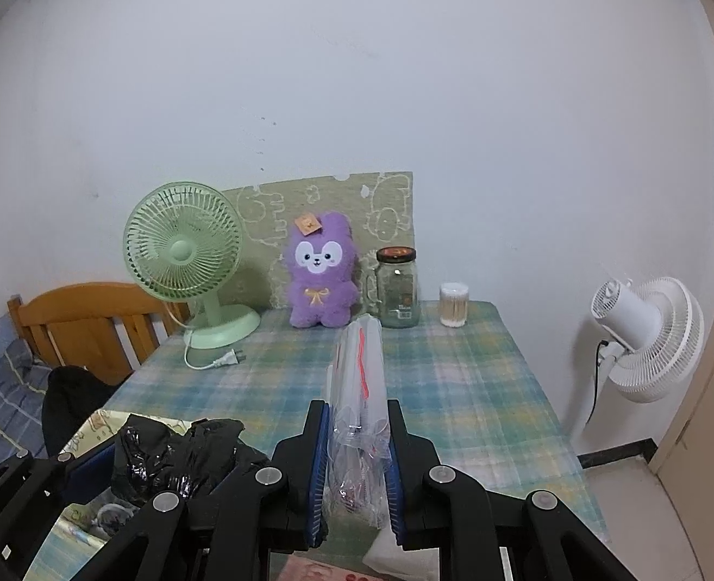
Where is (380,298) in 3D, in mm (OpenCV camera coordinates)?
(44, 15, 626)

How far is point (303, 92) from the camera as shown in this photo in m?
0.588

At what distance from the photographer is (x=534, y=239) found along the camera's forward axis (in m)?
0.660

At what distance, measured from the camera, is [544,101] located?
1.799 feet

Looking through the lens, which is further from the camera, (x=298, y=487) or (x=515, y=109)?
(x=515, y=109)

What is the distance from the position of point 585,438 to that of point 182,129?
147.3 cm

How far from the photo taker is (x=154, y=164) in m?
0.648

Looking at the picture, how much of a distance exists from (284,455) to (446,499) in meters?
0.047

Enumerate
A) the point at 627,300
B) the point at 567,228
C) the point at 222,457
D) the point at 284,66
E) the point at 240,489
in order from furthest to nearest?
the point at 567,228 → the point at 284,66 → the point at 627,300 → the point at 222,457 → the point at 240,489

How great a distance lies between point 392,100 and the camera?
0.585 metres

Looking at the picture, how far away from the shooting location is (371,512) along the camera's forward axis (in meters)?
0.082

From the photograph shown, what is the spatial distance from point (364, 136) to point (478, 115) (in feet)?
0.776

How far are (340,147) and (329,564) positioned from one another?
2.179 ft

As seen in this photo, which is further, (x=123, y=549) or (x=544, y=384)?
(x=544, y=384)

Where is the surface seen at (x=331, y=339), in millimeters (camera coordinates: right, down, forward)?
(-46, 89, 604)

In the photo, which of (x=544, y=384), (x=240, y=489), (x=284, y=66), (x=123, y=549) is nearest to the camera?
(x=123, y=549)

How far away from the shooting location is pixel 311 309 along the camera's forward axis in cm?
63.3

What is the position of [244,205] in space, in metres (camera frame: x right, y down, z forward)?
(-0.240, -0.188, 0.682)

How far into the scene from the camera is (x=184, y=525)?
55mm

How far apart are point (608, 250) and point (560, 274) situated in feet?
0.514

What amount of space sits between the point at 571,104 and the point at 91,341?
146.0cm

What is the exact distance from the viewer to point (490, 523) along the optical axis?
0.054 metres
